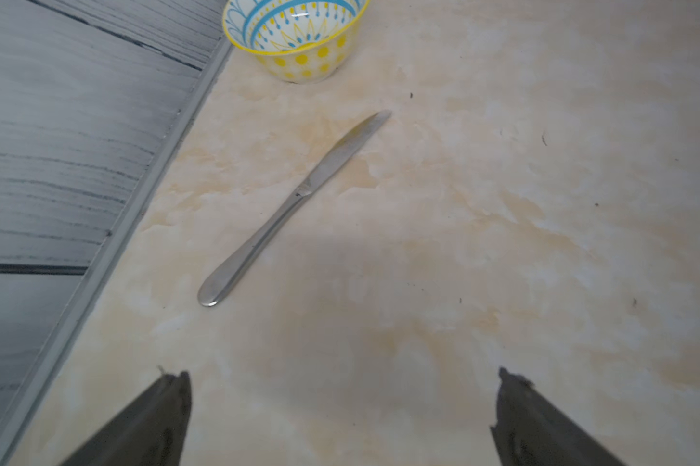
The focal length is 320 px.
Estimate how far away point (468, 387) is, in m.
0.162
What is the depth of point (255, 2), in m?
0.301
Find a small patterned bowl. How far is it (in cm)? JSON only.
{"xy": [293, 14], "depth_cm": 31.4}
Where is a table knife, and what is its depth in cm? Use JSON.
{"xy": [219, 283], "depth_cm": 20.8}
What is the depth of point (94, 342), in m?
0.209
